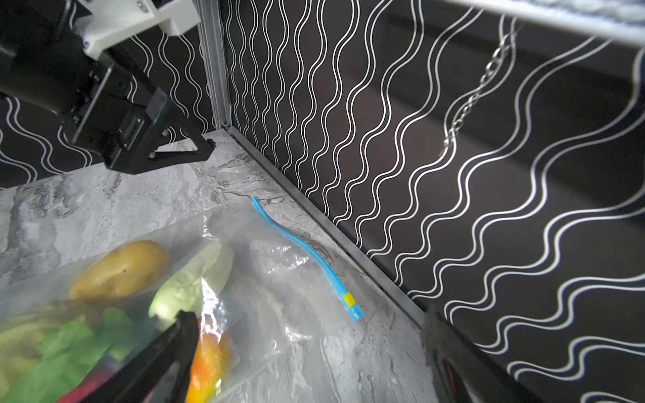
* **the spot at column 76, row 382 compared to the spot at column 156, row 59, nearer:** spot at column 76, row 382
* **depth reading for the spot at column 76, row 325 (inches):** 6.5
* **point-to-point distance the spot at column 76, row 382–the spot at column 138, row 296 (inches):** 4.4
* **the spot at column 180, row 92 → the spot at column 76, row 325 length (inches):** 19.1
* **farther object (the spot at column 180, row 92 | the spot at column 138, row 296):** spot at column 180, row 92
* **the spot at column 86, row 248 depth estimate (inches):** 12.3
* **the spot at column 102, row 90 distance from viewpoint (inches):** 6.2
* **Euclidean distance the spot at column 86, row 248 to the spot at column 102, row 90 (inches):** 10.4
